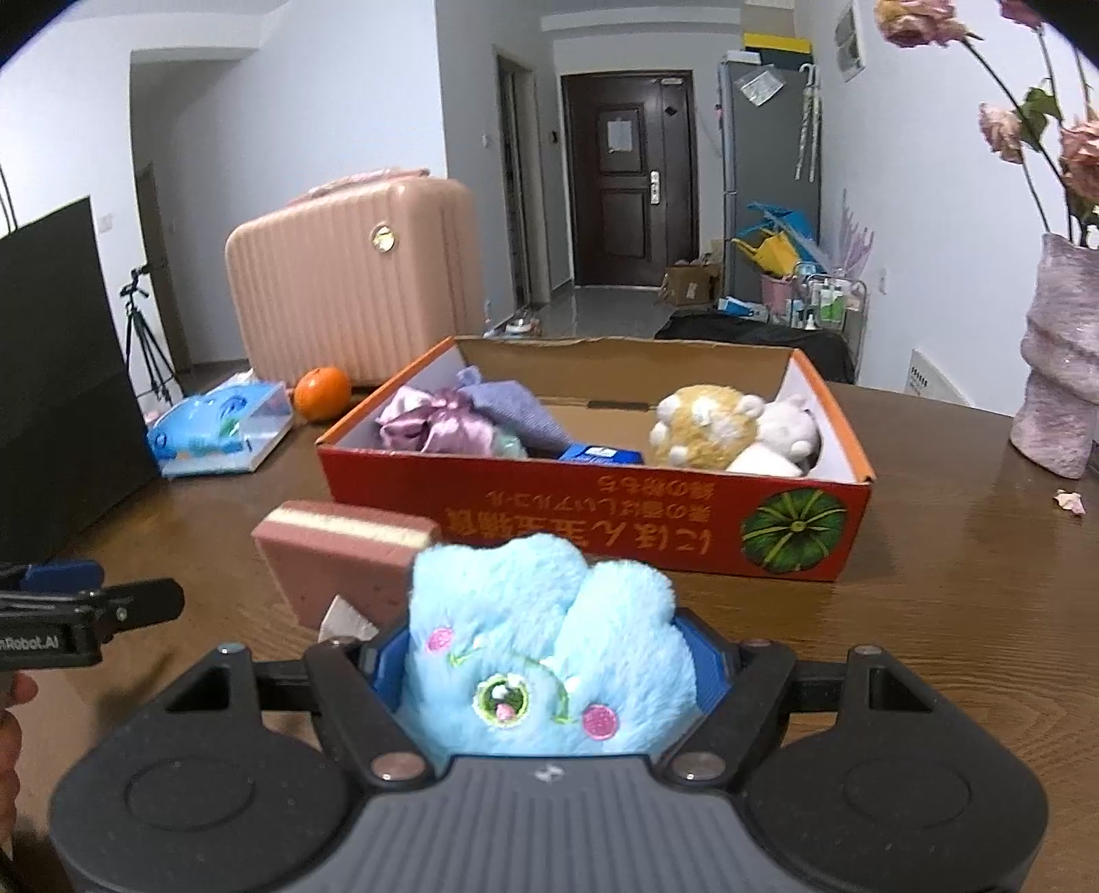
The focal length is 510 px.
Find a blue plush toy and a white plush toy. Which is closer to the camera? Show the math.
Blue plush toy: at (536, 652), depth ≈ 10.8 cm
White plush toy: at (788, 438), depth ≈ 31.1 cm
Compare the depths: 10.8 < 31.1
Answer: blue plush toy
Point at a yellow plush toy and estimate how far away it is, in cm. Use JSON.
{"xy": [707, 423], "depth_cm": 26.6}
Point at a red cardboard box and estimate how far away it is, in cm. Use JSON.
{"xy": [673, 519], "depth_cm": 26.2}
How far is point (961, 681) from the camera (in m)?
0.19
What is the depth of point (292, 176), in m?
2.43
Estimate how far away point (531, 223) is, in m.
3.47
